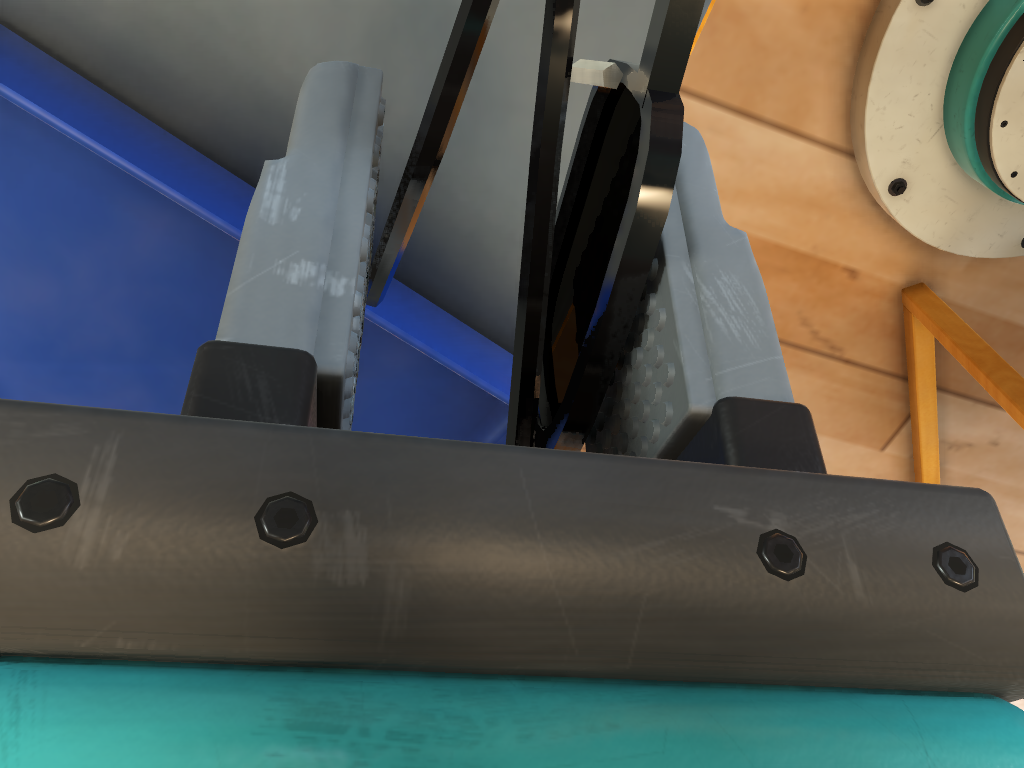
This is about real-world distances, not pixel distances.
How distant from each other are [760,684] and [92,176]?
0.245 meters

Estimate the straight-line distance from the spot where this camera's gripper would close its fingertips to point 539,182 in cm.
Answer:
2.7

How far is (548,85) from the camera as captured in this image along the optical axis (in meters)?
0.095

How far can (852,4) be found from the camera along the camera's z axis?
38.68 inches

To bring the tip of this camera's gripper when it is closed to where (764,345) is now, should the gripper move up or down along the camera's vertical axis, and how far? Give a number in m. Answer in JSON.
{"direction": "down", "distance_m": 0.027}

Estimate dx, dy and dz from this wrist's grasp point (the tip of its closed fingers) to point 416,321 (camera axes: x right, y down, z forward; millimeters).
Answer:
(-27, 12, 120)

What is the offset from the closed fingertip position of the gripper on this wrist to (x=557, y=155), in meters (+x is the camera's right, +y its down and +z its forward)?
(0.009, 0.002, -0.026)

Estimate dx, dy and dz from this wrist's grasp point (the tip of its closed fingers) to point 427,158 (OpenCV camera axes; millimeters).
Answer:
(-8, 3, -27)

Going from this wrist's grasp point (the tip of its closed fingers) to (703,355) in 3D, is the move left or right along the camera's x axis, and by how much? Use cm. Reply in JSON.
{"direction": "right", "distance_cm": 2.6}

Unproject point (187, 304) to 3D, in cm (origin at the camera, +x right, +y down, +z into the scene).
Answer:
(-11.1, -2.7, 26.7)

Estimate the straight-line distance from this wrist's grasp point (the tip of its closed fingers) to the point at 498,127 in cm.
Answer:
12.4

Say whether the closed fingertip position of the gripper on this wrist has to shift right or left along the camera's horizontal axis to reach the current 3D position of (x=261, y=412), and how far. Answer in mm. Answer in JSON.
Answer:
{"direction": "left", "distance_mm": 20}

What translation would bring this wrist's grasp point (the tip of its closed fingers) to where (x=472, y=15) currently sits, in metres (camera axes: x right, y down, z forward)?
(-0.001, -0.011, -0.037)

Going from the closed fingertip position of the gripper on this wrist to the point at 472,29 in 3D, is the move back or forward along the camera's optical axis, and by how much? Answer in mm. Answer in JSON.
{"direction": "back", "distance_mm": 36}

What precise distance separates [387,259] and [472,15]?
0.043 m

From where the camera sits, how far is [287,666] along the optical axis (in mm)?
60

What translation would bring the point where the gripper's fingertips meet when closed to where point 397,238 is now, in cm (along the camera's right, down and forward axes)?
(-1.4, 1.0, -1.2)

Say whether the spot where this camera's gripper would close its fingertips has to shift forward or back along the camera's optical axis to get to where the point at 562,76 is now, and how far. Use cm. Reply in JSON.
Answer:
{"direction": "back", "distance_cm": 3.3}

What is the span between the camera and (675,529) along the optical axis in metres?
0.069
